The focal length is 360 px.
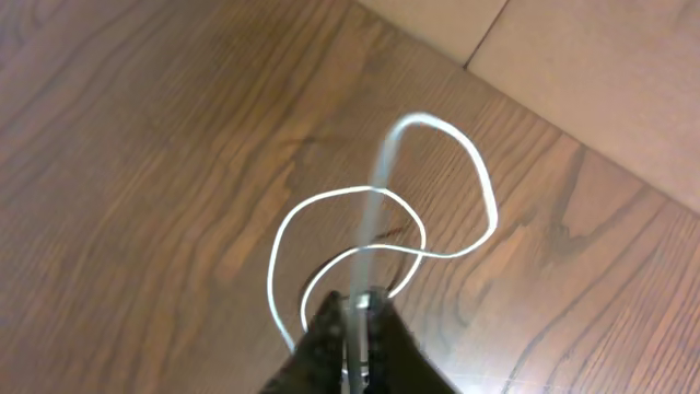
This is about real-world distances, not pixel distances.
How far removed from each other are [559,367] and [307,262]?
219 mm

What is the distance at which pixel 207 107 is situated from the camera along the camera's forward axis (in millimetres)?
316

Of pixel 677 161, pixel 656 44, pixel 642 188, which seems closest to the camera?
pixel 656 44

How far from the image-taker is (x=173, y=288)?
0.966 feet

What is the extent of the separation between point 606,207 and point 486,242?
0.11 meters

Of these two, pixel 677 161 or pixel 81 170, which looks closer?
pixel 677 161

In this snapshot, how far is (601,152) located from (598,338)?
155mm

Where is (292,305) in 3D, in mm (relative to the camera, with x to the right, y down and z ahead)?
(-45, 91, 291)

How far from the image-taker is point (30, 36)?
329mm

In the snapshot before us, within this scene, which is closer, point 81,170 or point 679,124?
point 679,124

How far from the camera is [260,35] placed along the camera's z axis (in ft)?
1.07

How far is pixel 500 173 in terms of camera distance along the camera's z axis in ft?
1.00

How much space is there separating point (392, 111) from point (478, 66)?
8.4 centimetres

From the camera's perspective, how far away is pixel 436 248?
0.972ft

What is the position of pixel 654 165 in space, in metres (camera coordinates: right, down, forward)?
(0.255, -0.025, 0.291)

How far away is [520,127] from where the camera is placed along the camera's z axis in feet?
1.02

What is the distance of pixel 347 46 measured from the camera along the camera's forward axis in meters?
0.32
